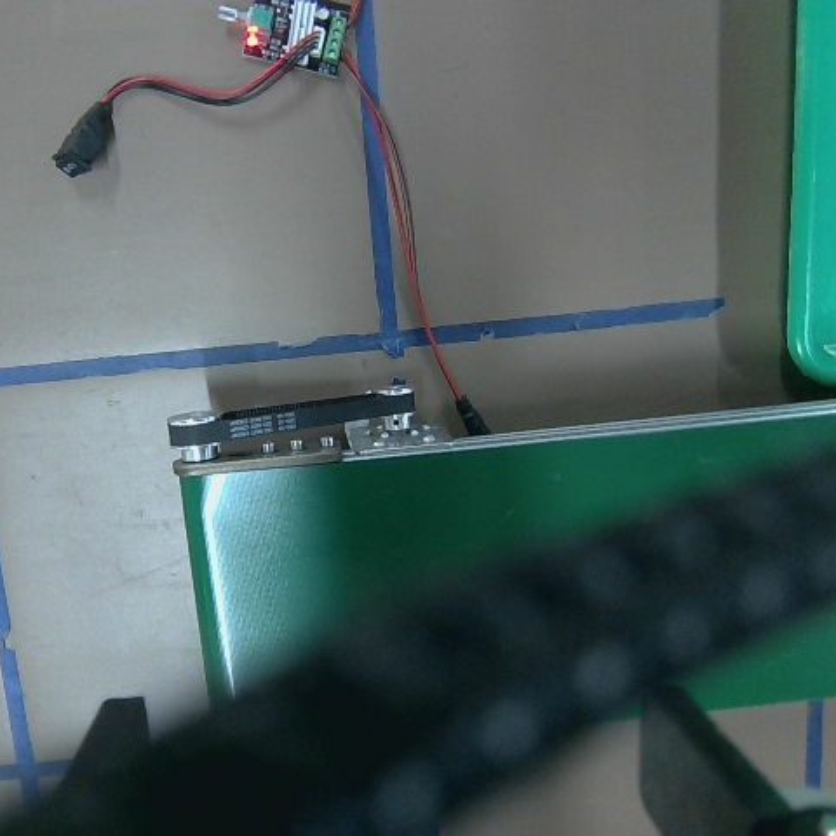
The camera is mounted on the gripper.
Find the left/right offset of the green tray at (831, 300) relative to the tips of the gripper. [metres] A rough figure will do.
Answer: Right 0.26 m.
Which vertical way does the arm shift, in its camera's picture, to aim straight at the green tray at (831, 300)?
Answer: Up.
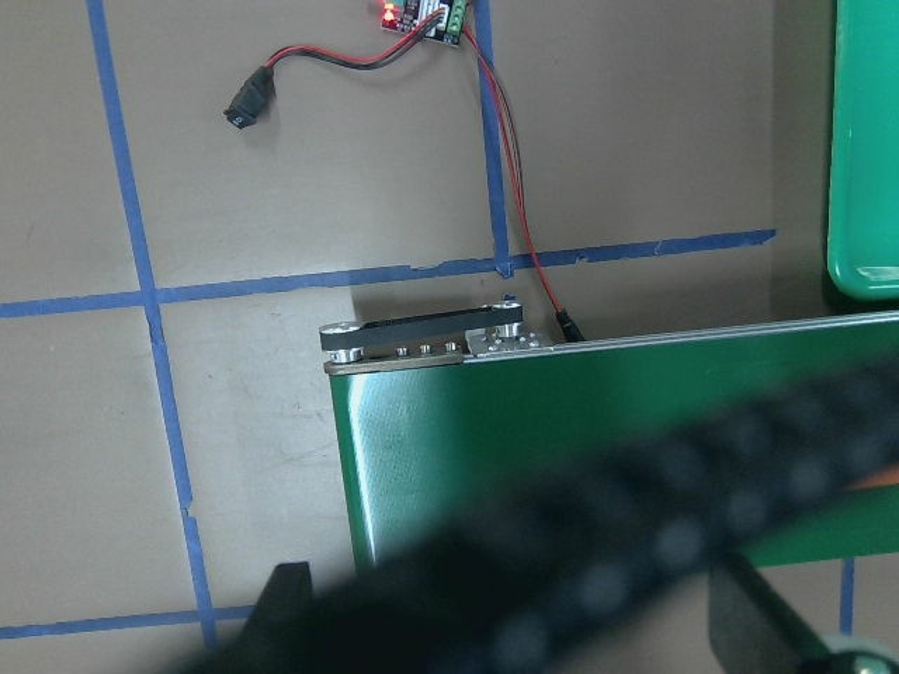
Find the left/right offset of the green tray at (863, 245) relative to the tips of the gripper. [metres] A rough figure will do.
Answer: Right 0.26 m.
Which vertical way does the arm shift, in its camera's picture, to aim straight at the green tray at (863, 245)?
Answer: Up.
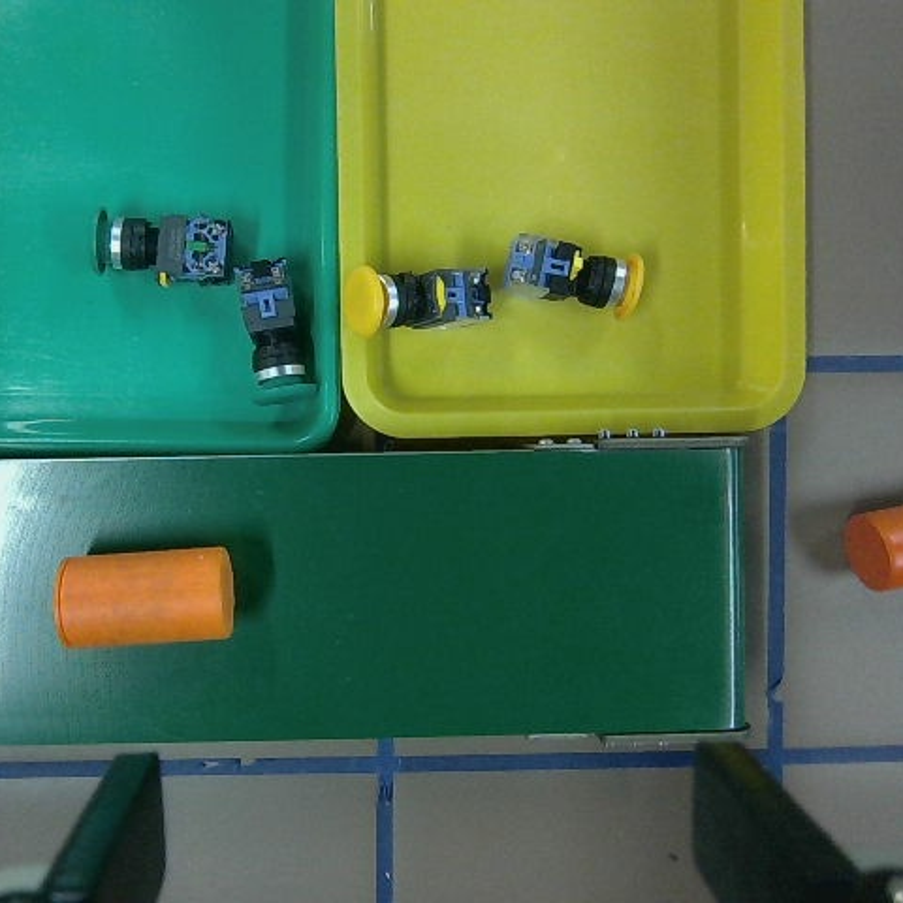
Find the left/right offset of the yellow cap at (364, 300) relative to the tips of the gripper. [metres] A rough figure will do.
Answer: Left 0.01 m.
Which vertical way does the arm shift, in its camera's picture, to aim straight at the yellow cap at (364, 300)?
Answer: Up.
